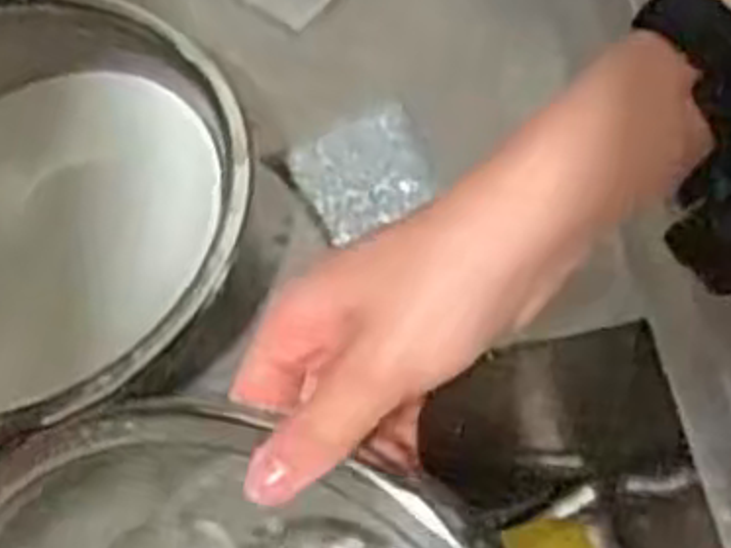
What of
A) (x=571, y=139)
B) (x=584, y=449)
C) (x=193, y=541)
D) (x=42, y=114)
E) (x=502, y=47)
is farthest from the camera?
(x=584, y=449)

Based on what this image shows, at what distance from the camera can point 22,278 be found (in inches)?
30.97

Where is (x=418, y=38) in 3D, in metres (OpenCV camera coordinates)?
(0.035, -0.156, 0.861)

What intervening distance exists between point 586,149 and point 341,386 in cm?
10.8

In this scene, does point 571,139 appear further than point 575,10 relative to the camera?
No

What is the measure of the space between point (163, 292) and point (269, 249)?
7.3cm

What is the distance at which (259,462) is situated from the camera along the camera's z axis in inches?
17.04

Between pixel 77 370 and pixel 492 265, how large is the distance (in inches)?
17.37

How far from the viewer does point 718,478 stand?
692mm

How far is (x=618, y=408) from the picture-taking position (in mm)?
982

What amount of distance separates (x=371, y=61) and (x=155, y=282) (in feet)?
0.664

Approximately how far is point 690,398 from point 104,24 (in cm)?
38.2

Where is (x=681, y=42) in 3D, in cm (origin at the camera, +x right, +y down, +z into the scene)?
(10.1, -7.4, 41.8)

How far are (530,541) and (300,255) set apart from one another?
0.314 m

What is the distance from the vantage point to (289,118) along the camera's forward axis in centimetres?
81.9

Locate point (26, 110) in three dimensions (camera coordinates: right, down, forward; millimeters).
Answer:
(-196, -95, 759)

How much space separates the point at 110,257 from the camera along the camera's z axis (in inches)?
31.25

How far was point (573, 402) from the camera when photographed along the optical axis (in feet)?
3.218

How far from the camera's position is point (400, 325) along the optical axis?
422 millimetres

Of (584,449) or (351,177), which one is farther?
(584,449)

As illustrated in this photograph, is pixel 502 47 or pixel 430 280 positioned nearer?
pixel 430 280

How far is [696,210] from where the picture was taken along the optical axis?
1.501 feet

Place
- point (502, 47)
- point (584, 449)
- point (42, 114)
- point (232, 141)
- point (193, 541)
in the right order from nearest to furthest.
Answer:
point (193, 541) < point (232, 141) < point (42, 114) < point (502, 47) < point (584, 449)
